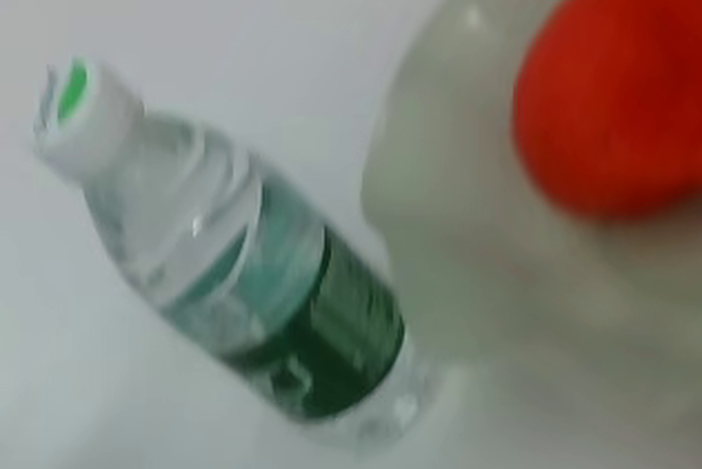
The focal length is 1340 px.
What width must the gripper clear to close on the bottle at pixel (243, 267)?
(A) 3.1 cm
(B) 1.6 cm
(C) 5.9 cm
C
